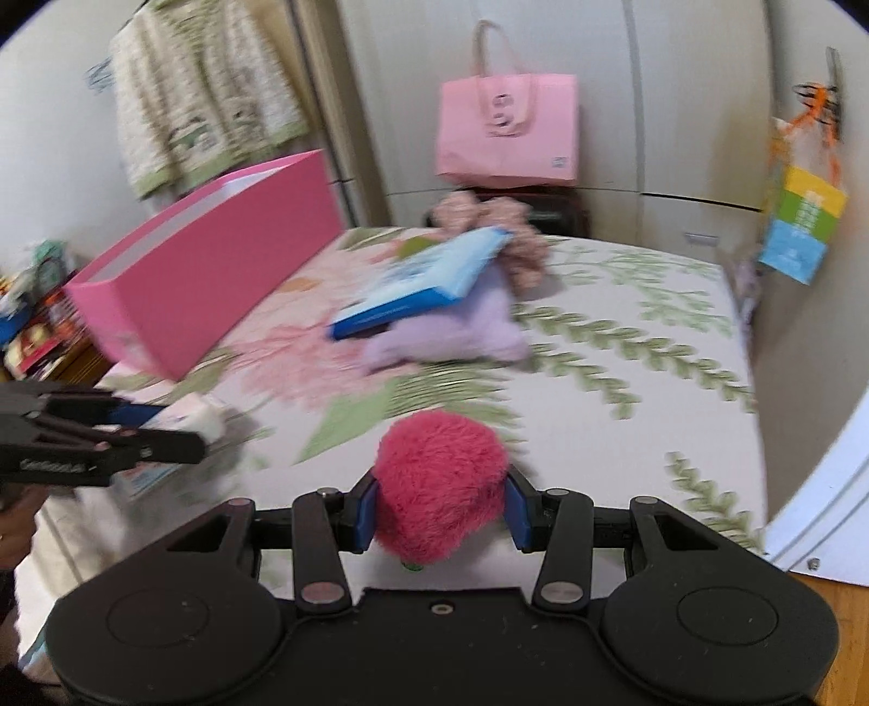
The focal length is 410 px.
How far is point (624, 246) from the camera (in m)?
0.339
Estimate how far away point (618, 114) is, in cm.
70.3
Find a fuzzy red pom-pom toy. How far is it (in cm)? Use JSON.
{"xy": [441, 484], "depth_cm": 12.5}
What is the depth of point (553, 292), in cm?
29.3
